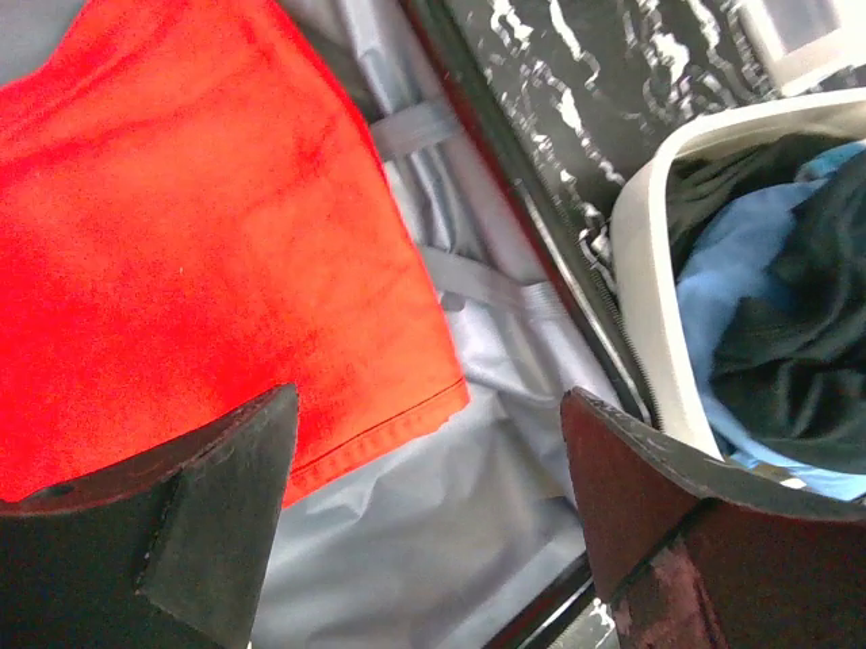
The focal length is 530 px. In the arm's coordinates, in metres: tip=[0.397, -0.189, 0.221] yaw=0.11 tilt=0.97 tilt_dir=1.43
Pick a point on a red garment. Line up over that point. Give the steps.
Red garment: pixel (206, 246)
Spot straight below the gripper: (338, 379)
Offset right in the picture: about -0.070 m
Offset up in the picture: about 0.069 m
Picture right, in the arm's axes = (cos(yaw), sin(yaw)) = (cos(0.11), sin(0.11)) = (0.994, 0.110)
Picture up, in the arm's axes = (-sin(yaw), cos(yaw)) = (-0.110, 0.994)
Move = offset right * picture right + offset up * picture up = -0.070 * (0.994, 0.110) + 0.069 * (-0.110, 0.994) = (-0.077, 0.061) m
Goal = tip + move = (0.397, -0.189) + (-0.077, 0.061) = (0.320, -0.128) m
Length of the move = sqrt((-0.077)^2 + 0.061^2) = 0.098 m
Lined up before the move (within 0.02 m)? 0.098 >= 0.02, so no
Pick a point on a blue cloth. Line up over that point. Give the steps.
Blue cloth: pixel (735, 250)
Spot straight below the gripper: (338, 379)
Offset right in the picture: about 0.253 m
Offset up in the picture: about 0.086 m
Picture right, in the arm's axes = (cos(yaw), sin(yaw)) = (cos(0.11), sin(0.11)) = (0.994, 0.110)
Picture up, in the arm's axes = (-sin(yaw), cos(yaw)) = (-0.110, 0.994)
Move = offset right * picture right + offset up * picture up = 0.253 * (0.994, 0.110) + 0.086 * (-0.110, 0.994) = (0.242, 0.113) m
Goal = tip + move = (0.397, -0.189) + (0.242, 0.113) = (0.639, -0.076) m
Length of the move = sqrt(0.242^2 + 0.113^2) = 0.267 m
Lined up before the move (within 0.02 m)? 0.267 >= 0.02, so no
